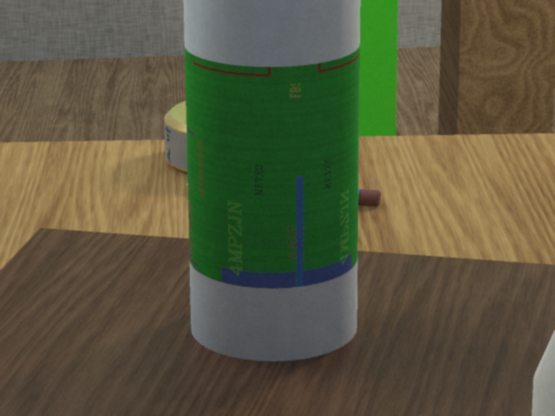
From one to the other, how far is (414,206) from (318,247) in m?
0.242

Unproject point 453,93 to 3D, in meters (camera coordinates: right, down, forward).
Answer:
(0.238, -0.155, 2.510)

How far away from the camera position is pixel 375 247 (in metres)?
1.099

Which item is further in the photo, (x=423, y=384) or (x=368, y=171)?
(x=368, y=171)

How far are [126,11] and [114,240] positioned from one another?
2.847 metres

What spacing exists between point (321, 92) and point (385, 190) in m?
0.296

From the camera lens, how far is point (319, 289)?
941mm

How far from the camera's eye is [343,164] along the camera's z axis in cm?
93.0

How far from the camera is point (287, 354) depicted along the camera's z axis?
94.6cm

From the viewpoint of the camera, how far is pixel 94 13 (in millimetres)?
3910

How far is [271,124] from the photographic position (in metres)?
0.904

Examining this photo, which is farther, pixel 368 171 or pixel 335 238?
pixel 368 171

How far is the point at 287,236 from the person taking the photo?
0.924 metres

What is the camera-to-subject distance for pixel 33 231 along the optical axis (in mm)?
1126

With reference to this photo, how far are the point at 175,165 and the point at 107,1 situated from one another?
2.725 metres

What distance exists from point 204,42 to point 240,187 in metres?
0.074

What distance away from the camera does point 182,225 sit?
1.135 m

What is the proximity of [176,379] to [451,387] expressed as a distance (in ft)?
0.447

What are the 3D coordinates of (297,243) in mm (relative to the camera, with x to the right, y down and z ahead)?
(10, 17, 927)

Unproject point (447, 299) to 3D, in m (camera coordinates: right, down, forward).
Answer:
(0.093, 0.050, 1.022)
